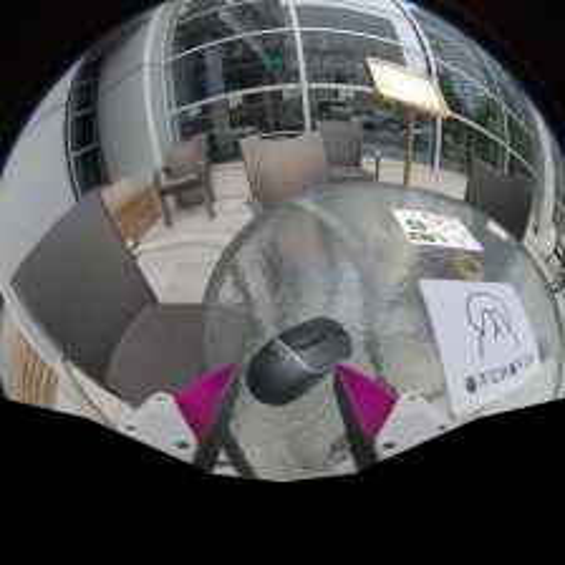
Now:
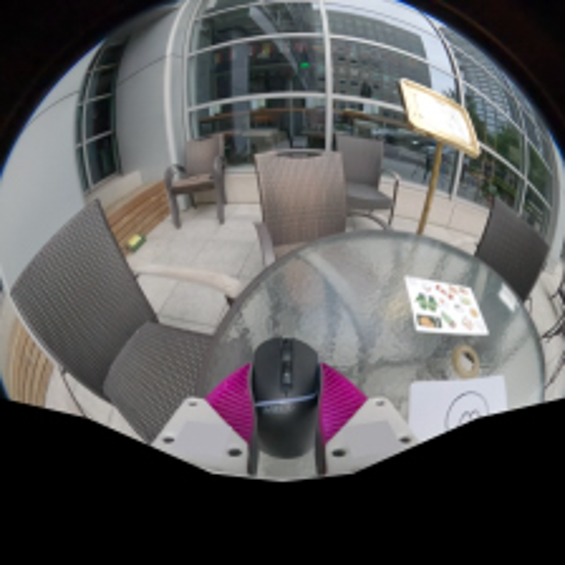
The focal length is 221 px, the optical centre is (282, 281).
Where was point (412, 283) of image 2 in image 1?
[399, 213]
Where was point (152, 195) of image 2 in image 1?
[141, 200]
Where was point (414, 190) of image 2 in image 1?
[398, 167]
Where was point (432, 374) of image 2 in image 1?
[438, 275]
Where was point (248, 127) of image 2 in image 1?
[228, 126]
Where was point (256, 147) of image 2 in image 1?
[238, 143]
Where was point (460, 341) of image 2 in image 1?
[457, 252]
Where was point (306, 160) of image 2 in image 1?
[288, 140]
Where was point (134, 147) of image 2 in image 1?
[120, 156]
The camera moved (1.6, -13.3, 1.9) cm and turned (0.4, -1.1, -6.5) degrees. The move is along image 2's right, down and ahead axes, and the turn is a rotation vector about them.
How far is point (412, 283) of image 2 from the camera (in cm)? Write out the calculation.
Match in image 1: (399, 213)
Lens distortion: too large to triangulate
Estimated depth ≈ 44.3 cm
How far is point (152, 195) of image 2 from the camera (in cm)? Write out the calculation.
Match in image 1: (141, 200)
Lens distortion: too large to triangulate
Estimated depth ≈ 224.9 cm
